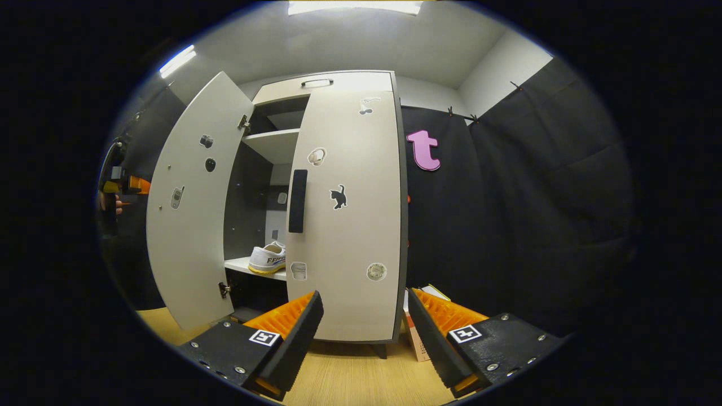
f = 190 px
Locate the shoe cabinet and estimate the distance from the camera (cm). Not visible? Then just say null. x=259, y=186, 64.5cm
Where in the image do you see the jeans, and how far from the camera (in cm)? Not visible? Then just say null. null
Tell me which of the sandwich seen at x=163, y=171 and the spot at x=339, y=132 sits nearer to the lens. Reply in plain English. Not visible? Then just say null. null
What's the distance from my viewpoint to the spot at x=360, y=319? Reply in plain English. The scene depth at the spot at x=360, y=319 is 36.0cm.
